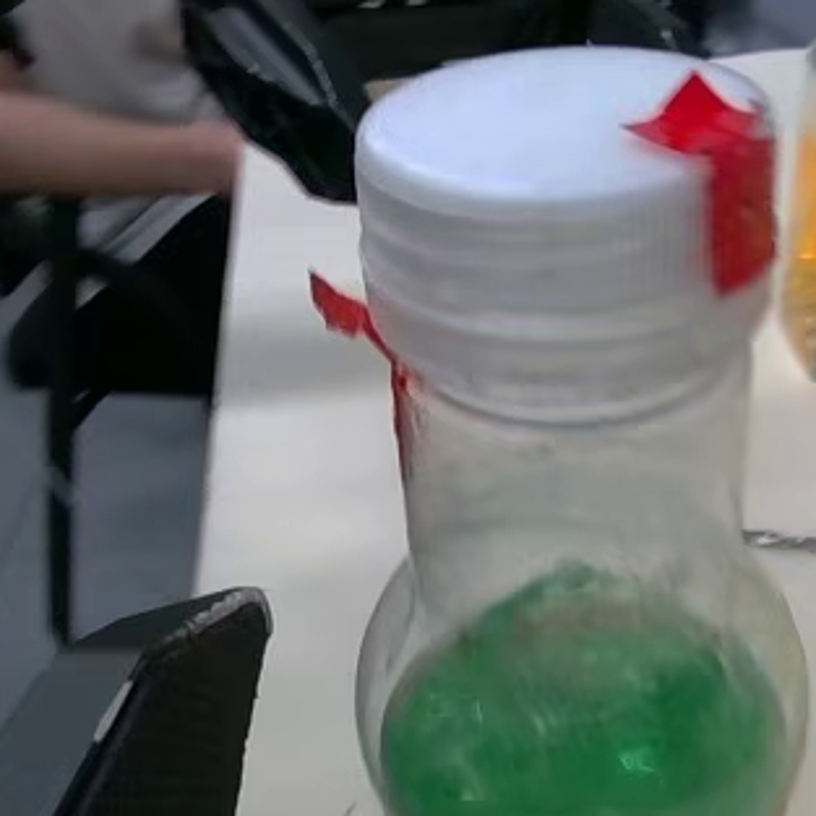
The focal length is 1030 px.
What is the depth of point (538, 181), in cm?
7.7
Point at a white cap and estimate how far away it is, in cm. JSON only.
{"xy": [533, 235], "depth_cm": 7.6}
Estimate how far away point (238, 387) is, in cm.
40.4
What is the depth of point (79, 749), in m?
0.065
